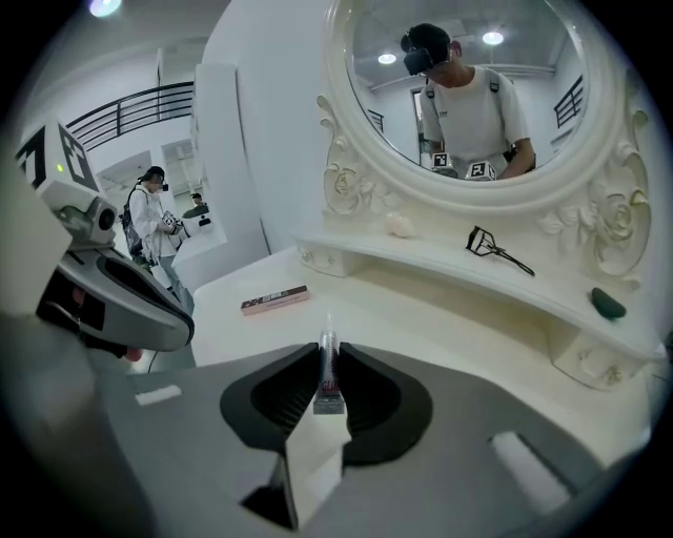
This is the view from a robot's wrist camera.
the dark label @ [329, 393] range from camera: 3 inches.
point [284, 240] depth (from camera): 32 inches.
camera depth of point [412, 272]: 12 inches.
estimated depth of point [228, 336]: 9 inches.
